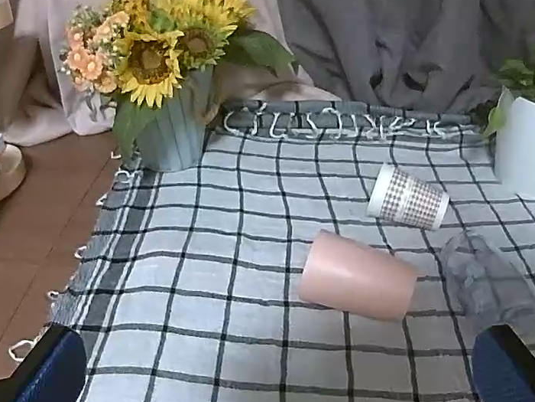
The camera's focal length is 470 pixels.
Excluding the object nearer the right edge of the view, which one remains, the sunflower vase or the white patterned paper cup seen at 407,197?
A) the white patterned paper cup
B) the sunflower vase

B)

Which would a tape measure from the camera show a smaller reading for, the pink cup seen at 355,276 or the sunflower vase?
A) the pink cup
B) the sunflower vase

A)

If motion from the sunflower vase's position to the white patterned paper cup seen at 407,197's position continued one more equal step, would it end up to the right or left of the white patterned paper cup seen at 407,197?
A) left
B) right

B)

Does a rightward nudge carry the pink cup seen at 355,276 toward the centre or away from the centre of the image?
A) toward the centre
B) away from the centre

B)

To push the pink cup seen at 355,276 off the farther of the photo's left and right edges, which side of it do I poke, left or right?
A) right
B) left

A)

